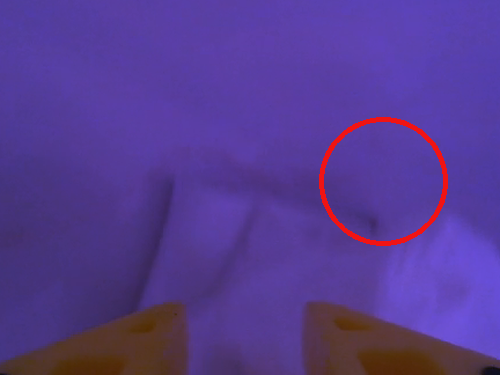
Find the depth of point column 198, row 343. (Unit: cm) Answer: 14.6 cm.
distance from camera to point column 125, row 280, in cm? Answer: 12.5 cm.
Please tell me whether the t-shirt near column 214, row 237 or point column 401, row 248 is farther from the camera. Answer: Point column 401, row 248.
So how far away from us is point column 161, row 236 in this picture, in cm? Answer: 12.9 cm.
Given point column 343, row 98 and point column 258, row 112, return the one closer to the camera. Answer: Point column 258, row 112.
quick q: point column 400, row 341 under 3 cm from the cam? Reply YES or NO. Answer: NO.
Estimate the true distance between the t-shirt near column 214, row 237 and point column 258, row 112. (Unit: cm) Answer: 4.1 cm.
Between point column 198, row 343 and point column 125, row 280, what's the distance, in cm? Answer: 3.6 cm.
